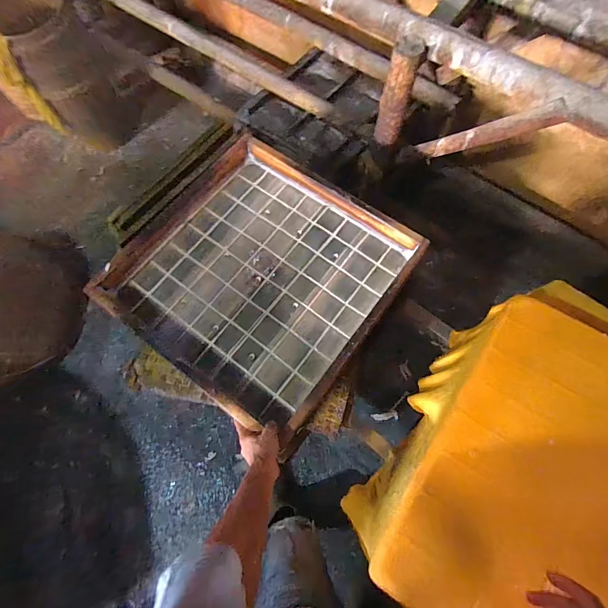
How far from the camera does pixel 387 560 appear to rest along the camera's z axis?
0.482 meters

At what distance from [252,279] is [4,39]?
156.0cm

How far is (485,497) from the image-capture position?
19.88 inches

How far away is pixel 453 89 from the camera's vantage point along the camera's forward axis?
1223 millimetres

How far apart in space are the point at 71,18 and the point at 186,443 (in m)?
1.965

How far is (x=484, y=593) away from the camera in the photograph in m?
0.458

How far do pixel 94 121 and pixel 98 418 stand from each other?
4.735 feet

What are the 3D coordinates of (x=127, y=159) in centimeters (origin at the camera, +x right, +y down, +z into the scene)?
(-96.8, -79.5, 197.5)

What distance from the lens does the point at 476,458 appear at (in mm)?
525

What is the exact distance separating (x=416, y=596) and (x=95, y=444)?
1385 mm

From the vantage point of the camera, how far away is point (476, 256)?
156.7 centimetres

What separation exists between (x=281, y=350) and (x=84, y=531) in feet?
3.665

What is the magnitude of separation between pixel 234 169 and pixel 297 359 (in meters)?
0.562

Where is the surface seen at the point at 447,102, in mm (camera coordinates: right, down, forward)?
(504, -707, 1247)

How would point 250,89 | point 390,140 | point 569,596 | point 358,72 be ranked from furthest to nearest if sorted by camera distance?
point 250,89
point 358,72
point 390,140
point 569,596

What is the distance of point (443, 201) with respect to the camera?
1567 millimetres

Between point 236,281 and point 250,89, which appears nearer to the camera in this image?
point 236,281

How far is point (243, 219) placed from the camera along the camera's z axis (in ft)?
3.116

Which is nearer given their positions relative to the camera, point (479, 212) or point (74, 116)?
point (479, 212)

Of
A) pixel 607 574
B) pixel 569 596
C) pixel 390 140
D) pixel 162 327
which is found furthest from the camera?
pixel 390 140

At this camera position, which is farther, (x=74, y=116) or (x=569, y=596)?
(x=74, y=116)

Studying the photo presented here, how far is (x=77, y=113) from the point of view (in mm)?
1731

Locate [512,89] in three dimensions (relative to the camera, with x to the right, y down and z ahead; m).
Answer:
(0.451, -0.463, 0.764)
